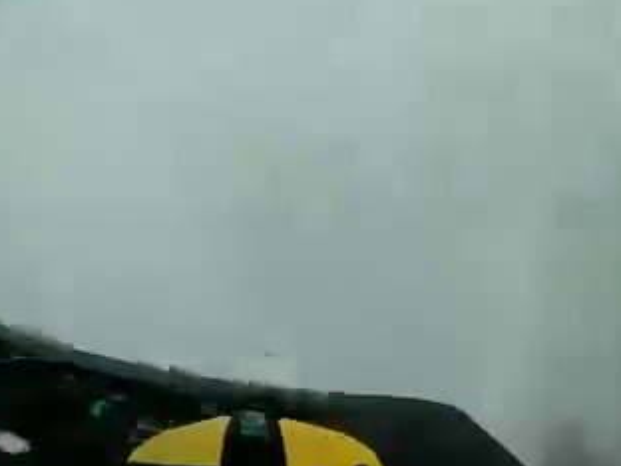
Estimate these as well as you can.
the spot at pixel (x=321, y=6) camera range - 0.694 meters
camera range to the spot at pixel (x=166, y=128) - 0.662 meters
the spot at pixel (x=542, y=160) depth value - 0.636 meters
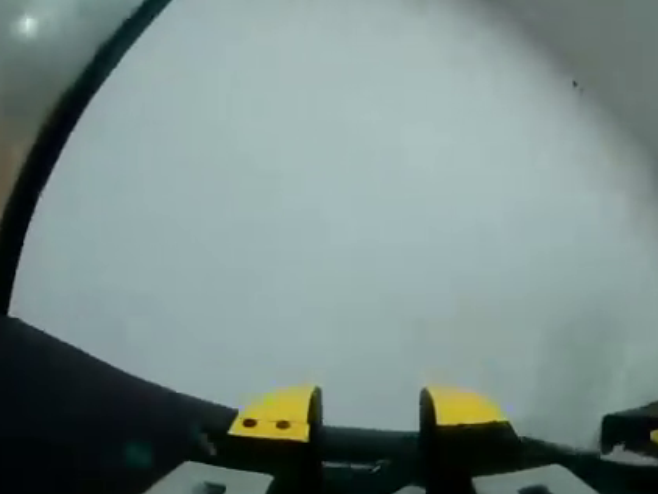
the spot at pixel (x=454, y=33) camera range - 0.963 meters
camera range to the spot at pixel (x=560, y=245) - 0.904 meters
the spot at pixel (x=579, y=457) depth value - 0.343 meters
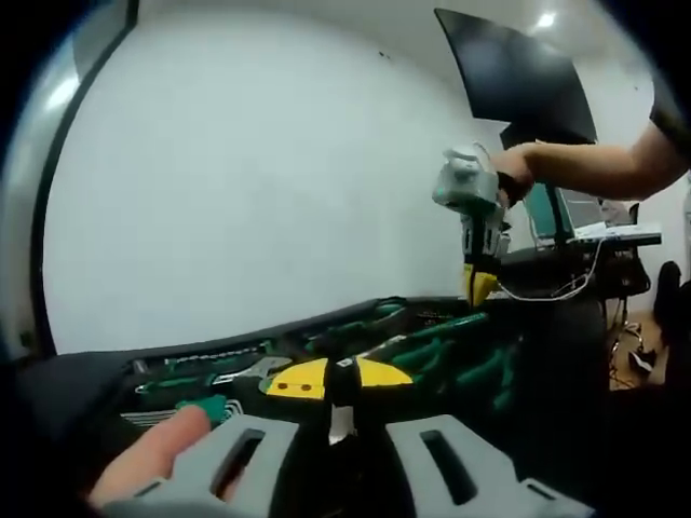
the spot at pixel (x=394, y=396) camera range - 0.069 meters
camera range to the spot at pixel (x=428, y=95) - 1.273 meters
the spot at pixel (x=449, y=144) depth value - 1.281 meters
